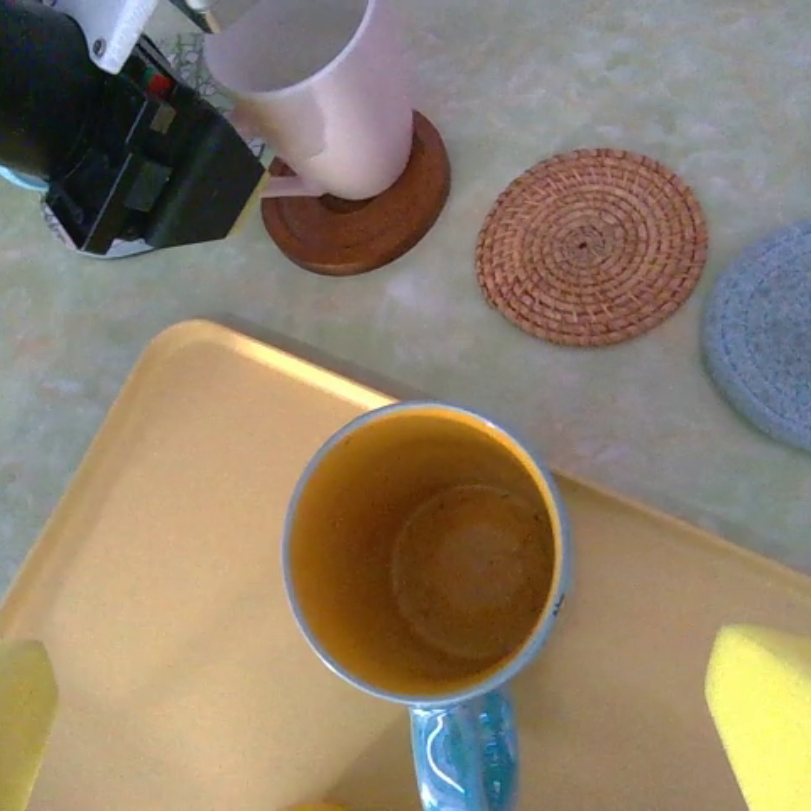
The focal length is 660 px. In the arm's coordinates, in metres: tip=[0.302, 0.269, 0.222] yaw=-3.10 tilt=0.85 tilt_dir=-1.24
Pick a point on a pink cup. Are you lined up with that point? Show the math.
Pink cup: at (308, 83)
Where the gripper would land if lowered straight down: (489, 660)
Offset right in the image ~ -0.053 m
Offset up in the image ~ 0.218 m
Image right, in the arm's axes = (cos(yaw), sin(yaw)) = (cos(-3.10), sin(-3.10)) = (-0.999, -0.042)
Image up, in the arm's axes = (-sin(yaw), cos(yaw)) = (0.042, -0.999)
Move = offset right * image right + offset up * image up = -0.053 * (-0.999, -0.042) + 0.218 * (0.042, -0.999) = (0.062, -0.216) m
Target = tip + move = (0.302, 0.269) + (0.062, -0.216) = (0.364, 0.053) m
Length of the move = sqrt(0.062**2 + (-0.216)**2) = 0.225 m
Lined up (within 0.02 m)? 0.225 >= 0.02, so no
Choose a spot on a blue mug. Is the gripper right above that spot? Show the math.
Blue mug: at (424, 556)
Where the gripper would land if lowered straight down: (489, 660)
Offset right in the image ~ -0.042 m
Offset up in the image ~ 0.044 m
Image right, in the arm's axes = (cos(yaw), sin(yaw)) = (cos(-3.10), sin(-3.10)) = (-0.999, -0.042)
Image up, in the arm's axes = (-sin(yaw), cos(yaw)) = (0.042, -0.999)
Move = offset right * image right + offset up * image up = -0.042 * (-0.999, -0.042) + 0.044 * (0.042, -0.999) = (0.044, -0.042) m
Target = tip + move = (0.302, 0.269) + (0.044, -0.042) = (0.346, 0.227) m
Length of the move = sqrt(0.044**2 + (-0.042)**2) = 0.061 m
Lined up (within 0.02 m)? 0.061 >= 0.02, so no
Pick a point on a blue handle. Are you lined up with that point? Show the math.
Blue handle: at (462, 742)
Where the gripper would land if lowered straight down: (489, 660)
Offset right in the image ~ -0.011 m
Offset up in the image ~ -0.021 m
Image right, in the arm's axes = (cos(yaw), sin(yaw)) = (cos(-3.10), sin(-3.10)) = (-0.999, -0.042)
Image up, in the arm's axes = (-sin(yaw), cos(yaw)) = (0.042, -0.999)
Move = offset right * image right + offset up * image up = -0.011 * (-0.999, -0.042) + (-0.021) * (0.042, -0.999) = (0.010, 0.021) m
Target = tip + move = (0.302, 0.269) + (0.010, 0.021) = (0.312, 0.290) m
Length of the move = sqrt(0.010**2 + 0.021**2) = 0.023 m
Lined up (within 0.02 m)? 0.023 >= 0.02, so no
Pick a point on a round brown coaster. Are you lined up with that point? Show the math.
Round brown coaster: at (593, 240)
Where the gripper would land if lowered straight down: (489, 660)
Offset right in the image ~ 0.050 m
Offset up in the image ~ 0.189 m
Image right, in the arm's axes = (cos(yaw), sin(yaw)) = (cos(-3.10), sin(-3.10)) = (-0.999, -0.042)
Image up, in the arm's axes = (-sin(yaw), cos(yaw)) = (0.042, -0.999)
Move = offset right * image right + offset up * image up = 0.050 * (-0.999, -0.042) + 0.189 * (0.042, -0.999) = (-0.042, -0.191) m
Target = tip + move = (0.302, 0.269) + (-0.042, -0.191) = (0.260, 0.078) m
Length of the move = sqrt((-0.042)**2 + (-0.191)**2) = 0.196 m
Lined up (within 0.02 m)? 0.196 >= 0.02, so no
